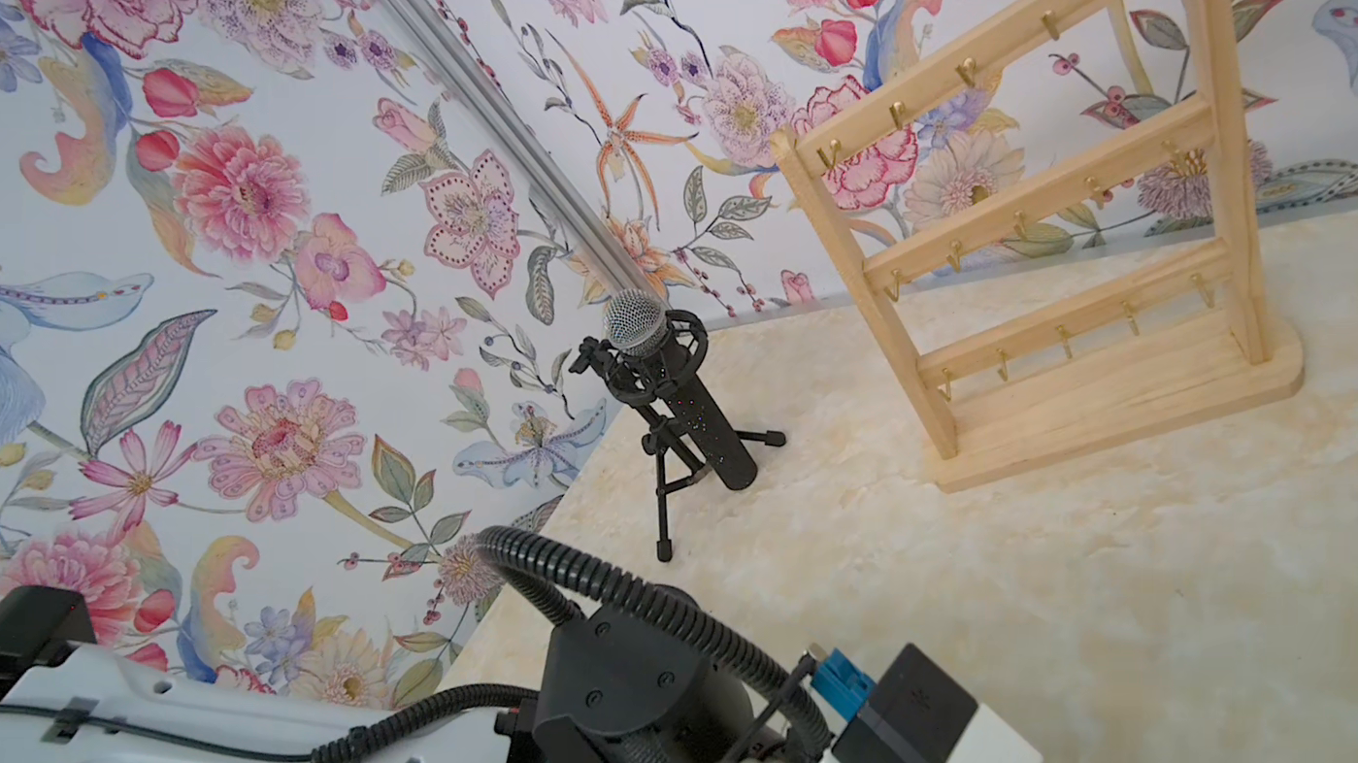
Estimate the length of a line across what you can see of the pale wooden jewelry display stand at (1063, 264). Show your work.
Actual size ≈ 27.0 cm
Endpoints: (994, 16), (1115, 445)
Size in the image = √((1115 - 994)² + (445 - 16)²) = 446 px
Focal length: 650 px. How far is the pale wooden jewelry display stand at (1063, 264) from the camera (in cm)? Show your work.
Depth = focal length · actual size / size in the image = 650 · 27.0 / 446 = 39.3 cm
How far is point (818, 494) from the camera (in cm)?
60.5
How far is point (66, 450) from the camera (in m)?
0.600
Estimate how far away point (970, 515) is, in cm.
49.2
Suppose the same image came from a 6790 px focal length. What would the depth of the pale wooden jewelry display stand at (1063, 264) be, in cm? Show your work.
Depth = focal length · actual size / size in the image = 6790 · 27.0 / 446 = 411.1 cm
